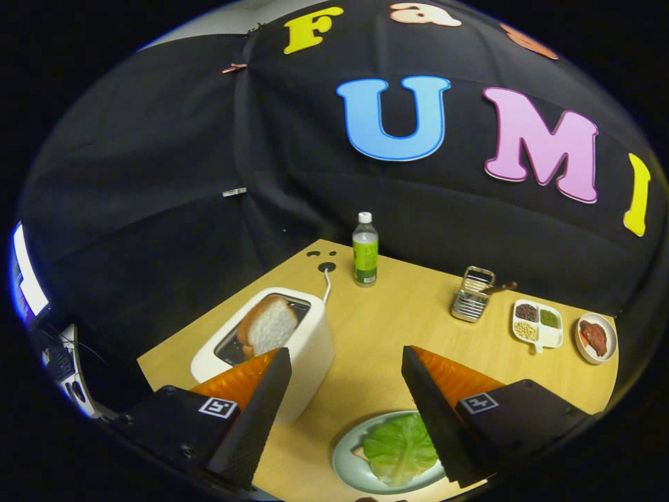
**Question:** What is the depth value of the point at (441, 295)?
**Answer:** 531 millimetres

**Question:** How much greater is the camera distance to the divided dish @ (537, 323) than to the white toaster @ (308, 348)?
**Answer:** 89 millimetres

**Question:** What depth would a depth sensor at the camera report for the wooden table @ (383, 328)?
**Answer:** 465 millimetres

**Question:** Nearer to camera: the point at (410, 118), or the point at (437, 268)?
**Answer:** The point at (410, 118)

